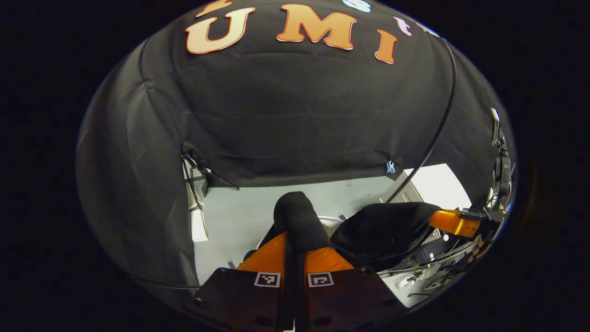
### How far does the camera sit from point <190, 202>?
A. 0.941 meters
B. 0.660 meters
B. 0.660 meters

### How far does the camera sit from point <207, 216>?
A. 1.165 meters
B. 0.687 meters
B. 0.687 meters

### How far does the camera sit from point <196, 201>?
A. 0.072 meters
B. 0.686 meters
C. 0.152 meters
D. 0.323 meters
B. 0.686 meters

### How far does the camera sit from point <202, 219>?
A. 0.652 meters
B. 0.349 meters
A. 0.652 meters

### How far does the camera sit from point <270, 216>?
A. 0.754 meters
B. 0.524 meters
A. 0.754 meters

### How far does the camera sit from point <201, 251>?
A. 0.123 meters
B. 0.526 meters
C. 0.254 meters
B. 0.526 meters

